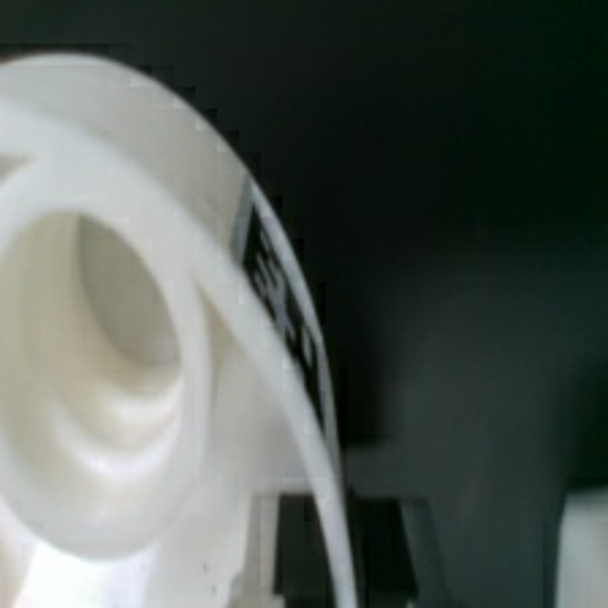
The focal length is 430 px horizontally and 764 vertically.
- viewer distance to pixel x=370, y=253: 8.6 cm
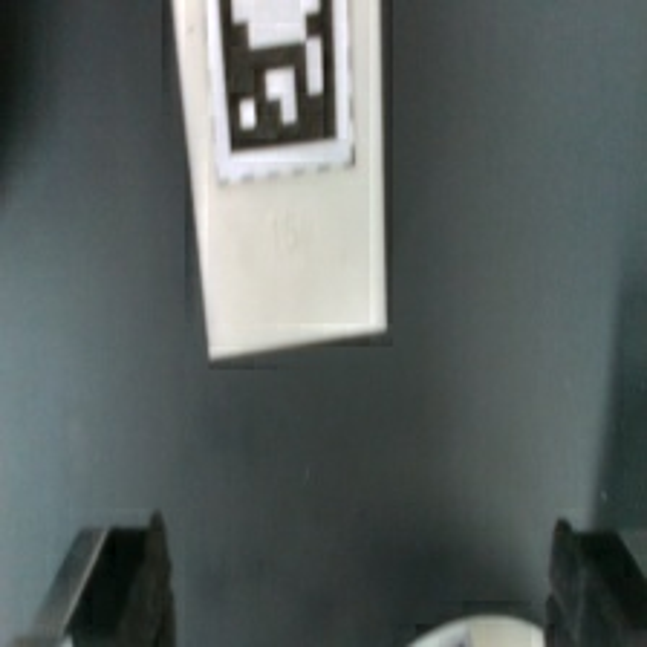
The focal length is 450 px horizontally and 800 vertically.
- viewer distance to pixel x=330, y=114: 8.3 cm
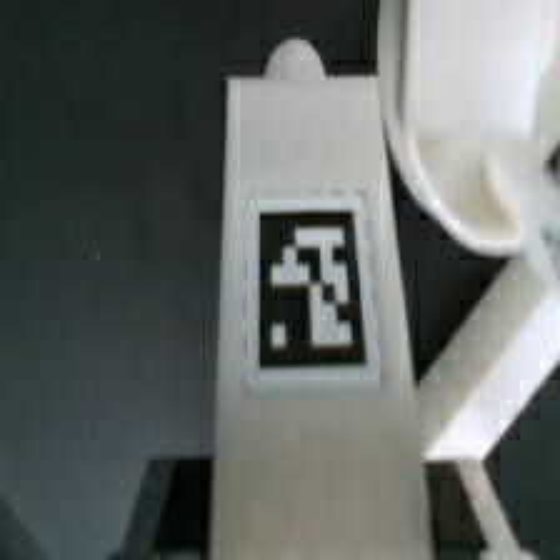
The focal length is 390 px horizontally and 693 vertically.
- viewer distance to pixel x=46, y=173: 18.8 cm
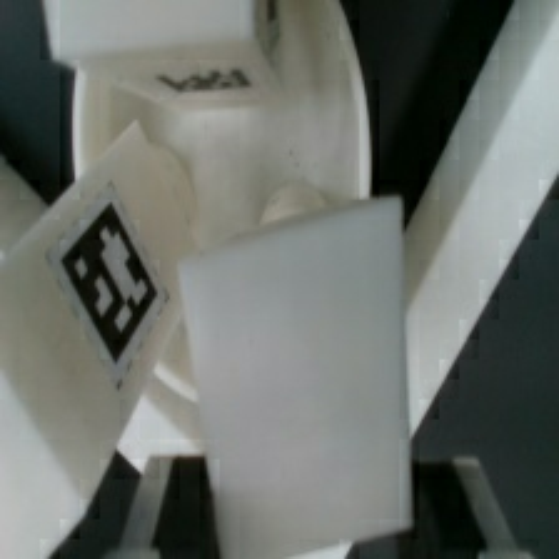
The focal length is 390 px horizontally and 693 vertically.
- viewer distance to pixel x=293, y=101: 14.7 cm
